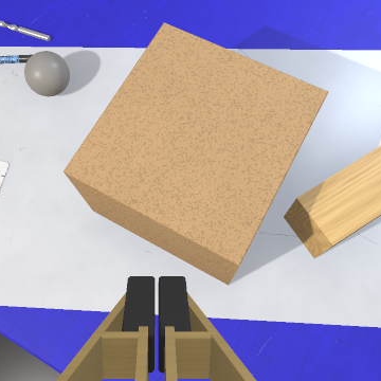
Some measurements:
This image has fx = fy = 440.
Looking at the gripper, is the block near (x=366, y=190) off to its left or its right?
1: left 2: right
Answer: 2
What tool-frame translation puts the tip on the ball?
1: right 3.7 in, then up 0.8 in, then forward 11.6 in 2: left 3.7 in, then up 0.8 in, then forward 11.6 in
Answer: 2
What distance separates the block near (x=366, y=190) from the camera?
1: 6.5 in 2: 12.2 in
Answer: 2
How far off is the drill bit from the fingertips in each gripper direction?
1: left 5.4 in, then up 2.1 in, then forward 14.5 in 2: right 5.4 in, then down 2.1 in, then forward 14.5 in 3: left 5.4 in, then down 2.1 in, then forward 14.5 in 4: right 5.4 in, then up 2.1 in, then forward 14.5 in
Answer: 1
